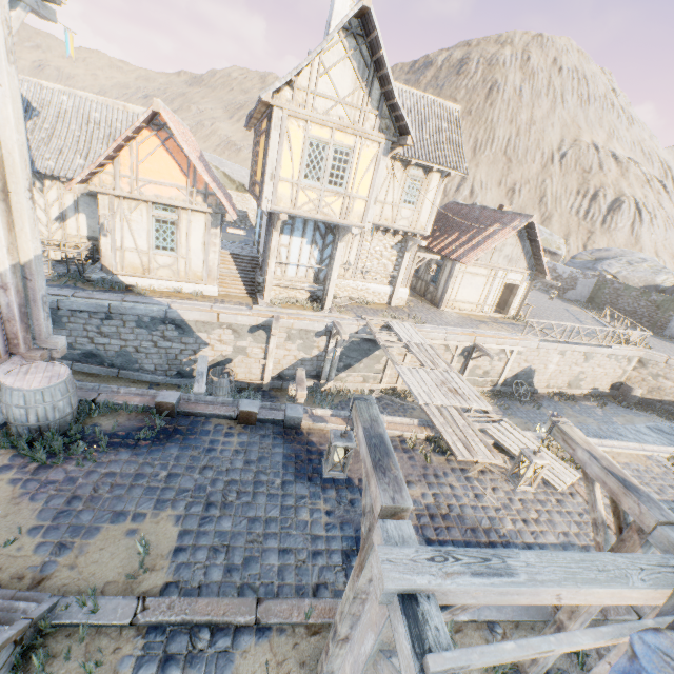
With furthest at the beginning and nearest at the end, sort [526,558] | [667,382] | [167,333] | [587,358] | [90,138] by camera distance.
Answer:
[667,382]
[587,358]
[90,138]
[167,333]
[526,558]

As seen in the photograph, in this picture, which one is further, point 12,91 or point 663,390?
point 663,390

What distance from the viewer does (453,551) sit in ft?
7.63

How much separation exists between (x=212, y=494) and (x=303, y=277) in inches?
432

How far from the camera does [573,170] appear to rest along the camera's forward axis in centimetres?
6119

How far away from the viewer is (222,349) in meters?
13.4

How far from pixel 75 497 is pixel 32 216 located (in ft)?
16.4

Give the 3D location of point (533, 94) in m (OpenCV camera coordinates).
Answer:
(41.31, -51.05, 70.88)

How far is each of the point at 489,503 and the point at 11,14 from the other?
38.8 feet

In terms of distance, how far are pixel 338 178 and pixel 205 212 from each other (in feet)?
17.1

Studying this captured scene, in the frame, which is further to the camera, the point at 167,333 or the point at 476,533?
the point at 167,333

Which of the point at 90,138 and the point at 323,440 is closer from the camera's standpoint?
the point at 323,440

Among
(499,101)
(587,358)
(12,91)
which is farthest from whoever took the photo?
(499,101)

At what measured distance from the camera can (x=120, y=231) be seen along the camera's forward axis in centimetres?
1238

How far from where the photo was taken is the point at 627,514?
3543 mm

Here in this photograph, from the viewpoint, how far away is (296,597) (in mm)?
4547

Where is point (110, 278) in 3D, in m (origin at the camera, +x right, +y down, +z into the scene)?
(-8.62, -2.22, 12.80)

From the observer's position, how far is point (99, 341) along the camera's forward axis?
473 inches

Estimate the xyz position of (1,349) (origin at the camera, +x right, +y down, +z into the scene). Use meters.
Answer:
(-6.05, 0.22, 6.08)

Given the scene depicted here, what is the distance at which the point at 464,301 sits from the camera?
20172mm

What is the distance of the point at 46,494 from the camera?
5152 mm

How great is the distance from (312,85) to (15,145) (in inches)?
318

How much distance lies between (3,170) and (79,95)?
12029 millimetres
